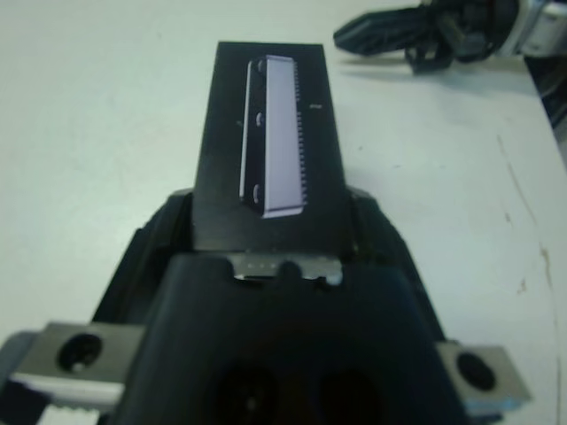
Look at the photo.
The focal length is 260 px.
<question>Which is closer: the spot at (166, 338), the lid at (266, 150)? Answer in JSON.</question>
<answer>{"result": "spot at (166, 338)"}</answer>
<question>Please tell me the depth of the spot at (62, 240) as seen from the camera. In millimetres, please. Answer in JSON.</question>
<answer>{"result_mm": 185}</answer>
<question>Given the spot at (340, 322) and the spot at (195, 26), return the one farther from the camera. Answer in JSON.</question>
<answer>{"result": "spot at (195, 26)"}</answer>
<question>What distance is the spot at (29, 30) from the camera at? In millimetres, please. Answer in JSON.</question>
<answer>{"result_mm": 284}</answer>
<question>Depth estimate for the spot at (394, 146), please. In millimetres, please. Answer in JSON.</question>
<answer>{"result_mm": 220}</answer>
